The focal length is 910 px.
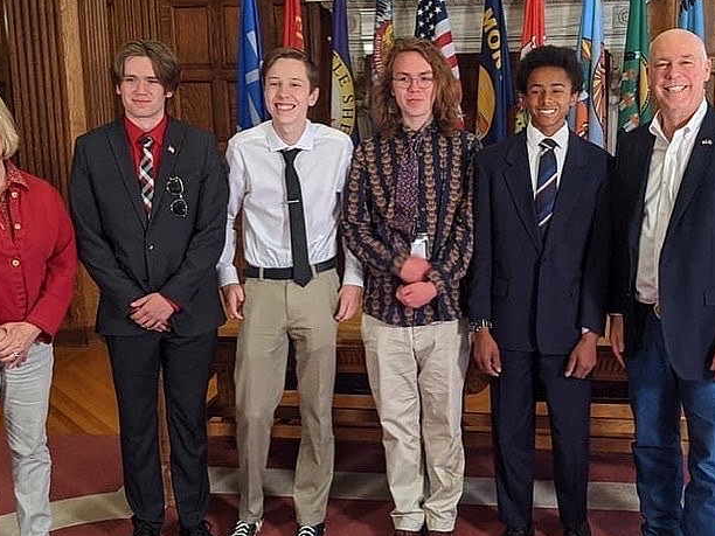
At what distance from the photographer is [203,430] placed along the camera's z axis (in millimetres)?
2748

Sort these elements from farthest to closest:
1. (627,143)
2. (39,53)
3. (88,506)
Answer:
(39,53), (88,506), (627,143)

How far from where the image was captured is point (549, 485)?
329cm

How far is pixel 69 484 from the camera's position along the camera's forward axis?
338cm

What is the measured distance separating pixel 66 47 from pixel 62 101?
0.93 feet

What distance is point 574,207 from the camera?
97.2 inches

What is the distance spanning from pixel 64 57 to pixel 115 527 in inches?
110

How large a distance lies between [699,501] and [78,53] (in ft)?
12.9

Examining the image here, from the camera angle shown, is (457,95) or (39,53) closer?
(457,95)

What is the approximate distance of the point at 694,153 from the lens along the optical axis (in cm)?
228

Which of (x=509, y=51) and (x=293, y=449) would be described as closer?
(x=293, y=449)

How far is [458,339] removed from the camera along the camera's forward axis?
8.60 ft

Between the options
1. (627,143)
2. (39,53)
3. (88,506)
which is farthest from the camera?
(39,53)

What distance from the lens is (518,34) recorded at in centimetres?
492

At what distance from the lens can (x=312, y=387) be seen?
2722 millimetres

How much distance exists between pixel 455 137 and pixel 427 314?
0.51 metres

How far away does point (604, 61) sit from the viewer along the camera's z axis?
15.8 ft

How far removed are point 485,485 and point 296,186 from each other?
1.38 meters

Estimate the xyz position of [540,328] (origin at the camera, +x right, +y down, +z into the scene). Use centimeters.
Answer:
(50, 17, 252)

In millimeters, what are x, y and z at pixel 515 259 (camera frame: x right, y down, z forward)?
(436, -23, 2516)

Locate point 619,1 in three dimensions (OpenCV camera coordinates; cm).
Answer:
(140, -142, 487)

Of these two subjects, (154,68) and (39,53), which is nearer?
(154,68)

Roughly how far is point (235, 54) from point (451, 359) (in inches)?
129
